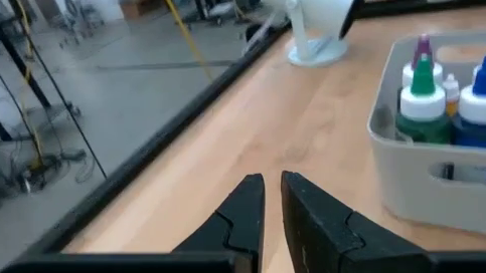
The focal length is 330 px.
Does hugging the right side of the frame give more or less clearance from the white cap located at x=421, y=108 than hugging the left side?
[1] more
[2] less
[2]
Is a left pan the correct fix for the small bottle located at x=483, y=120 being off-centre?
[1] yes
[2] no
[2]
